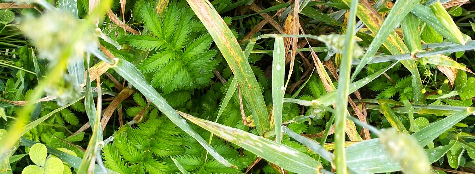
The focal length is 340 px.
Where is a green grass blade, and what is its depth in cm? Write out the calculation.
Position in the image: (162, 104)
Opposite edges: (116, 60), (234, 167)
Apparent size = √((234 - 116)² + (167 - 60)²) = 159 px
True size ≈ 10.9 cm
Distance from the camera = focal length · true size / apparent size = 340 · 10.9 / 159 = 23.3 cm
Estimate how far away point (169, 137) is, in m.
0.298
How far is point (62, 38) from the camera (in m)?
0.139
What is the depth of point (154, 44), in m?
0.268
